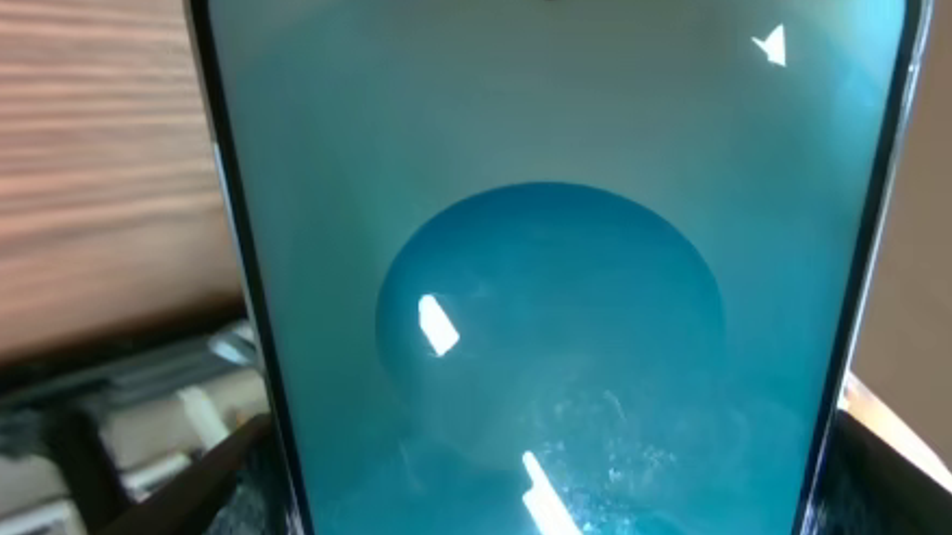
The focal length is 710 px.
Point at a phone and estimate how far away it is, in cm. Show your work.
Location: (556, 111)
Opposite edges: (242, 254), (873, 251)
Apparent span = sqrt((873 - 242)**2 + (254 - 251)**2) = 631 px
Physical span ~ 7.0 cm
Distance from the camera = focal length * physical span / apparent span = 710 * 7.0 / 631 = 7.9 cm
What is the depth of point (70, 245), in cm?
31.3
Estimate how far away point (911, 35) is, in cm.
6.8
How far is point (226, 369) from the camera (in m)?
0.437
